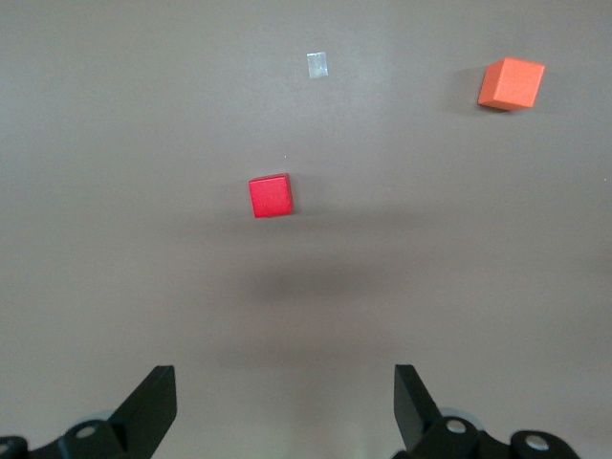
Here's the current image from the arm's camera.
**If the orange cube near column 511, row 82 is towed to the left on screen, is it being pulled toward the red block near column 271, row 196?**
yes

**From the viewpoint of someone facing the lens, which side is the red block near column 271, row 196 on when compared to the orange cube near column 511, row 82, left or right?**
right

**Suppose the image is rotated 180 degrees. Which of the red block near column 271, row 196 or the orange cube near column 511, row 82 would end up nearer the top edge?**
the red block

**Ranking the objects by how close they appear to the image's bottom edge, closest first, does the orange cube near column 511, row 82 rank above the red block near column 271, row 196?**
no

